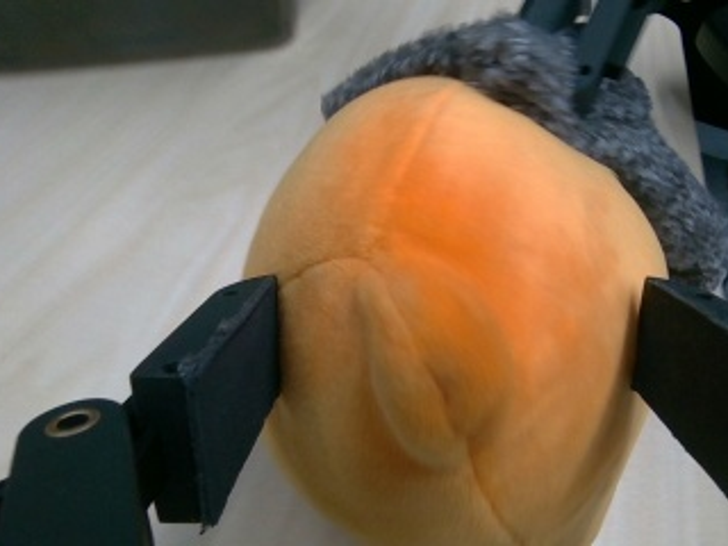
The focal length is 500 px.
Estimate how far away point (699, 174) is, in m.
0.283
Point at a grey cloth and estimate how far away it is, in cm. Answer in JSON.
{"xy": [513, 60], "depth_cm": 12.6}
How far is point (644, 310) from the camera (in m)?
0.096
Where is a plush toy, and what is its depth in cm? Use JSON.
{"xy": [456, 242], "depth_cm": 8.3}
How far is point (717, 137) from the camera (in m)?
1.305
